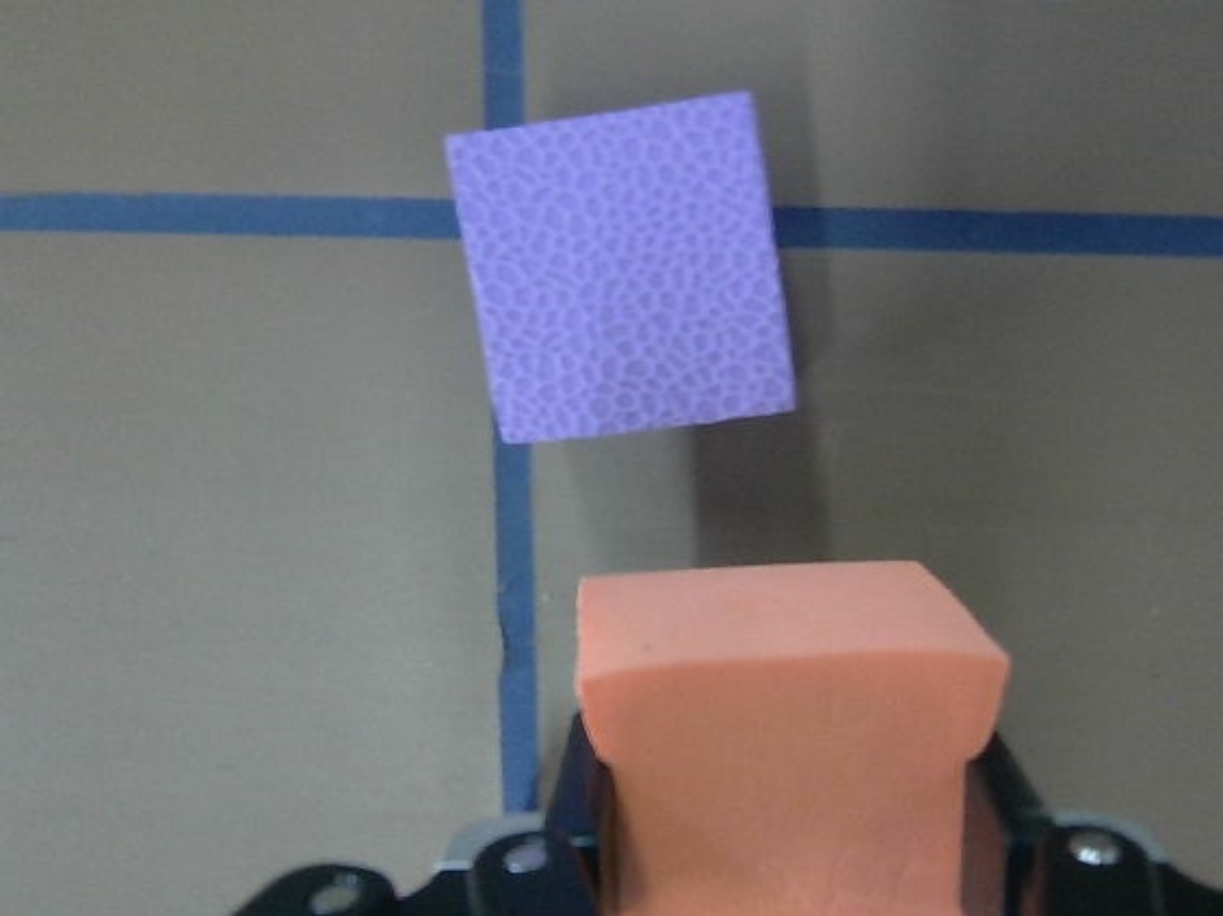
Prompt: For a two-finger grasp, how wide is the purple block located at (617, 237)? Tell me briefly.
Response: Roughly 2.2 inches.

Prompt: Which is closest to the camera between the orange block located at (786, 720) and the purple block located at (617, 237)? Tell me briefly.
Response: Closer: the orange block

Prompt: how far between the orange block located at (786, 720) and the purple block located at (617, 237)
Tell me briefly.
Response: Roughly 3.9 inches.

